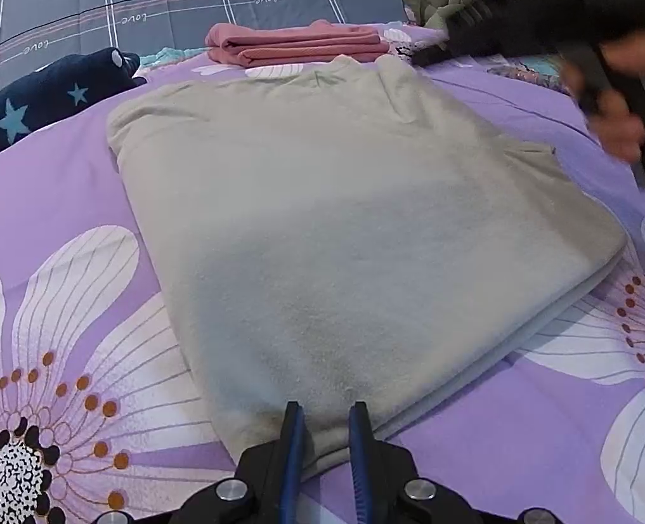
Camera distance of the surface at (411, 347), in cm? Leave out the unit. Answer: 12.3
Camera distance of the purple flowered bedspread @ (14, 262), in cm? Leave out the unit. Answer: 16.2
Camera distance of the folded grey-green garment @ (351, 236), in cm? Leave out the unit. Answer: 14.9
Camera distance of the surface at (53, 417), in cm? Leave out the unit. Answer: 10.5
